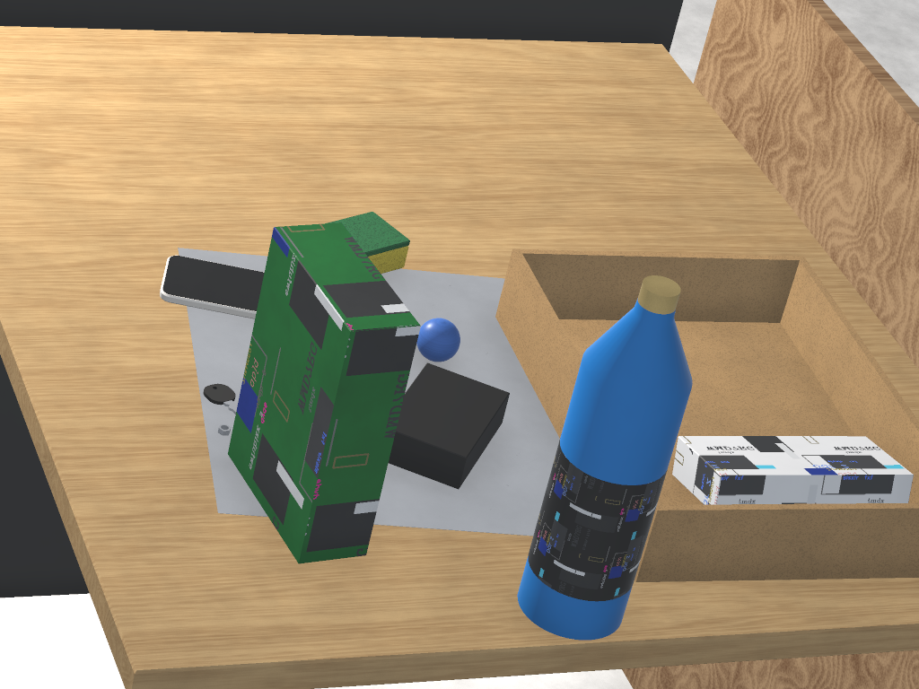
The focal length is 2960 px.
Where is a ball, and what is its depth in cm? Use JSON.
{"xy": [438, 340], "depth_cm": 265.6}
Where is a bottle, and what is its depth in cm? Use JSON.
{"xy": [608, 471], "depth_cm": 228.9}
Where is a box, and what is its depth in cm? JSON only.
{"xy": [789, 470], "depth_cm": 254.1}
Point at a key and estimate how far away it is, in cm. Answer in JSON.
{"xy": [221, 396], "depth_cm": 255.7}
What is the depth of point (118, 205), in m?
2.80
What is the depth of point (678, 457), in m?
2.59
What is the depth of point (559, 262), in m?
2.75
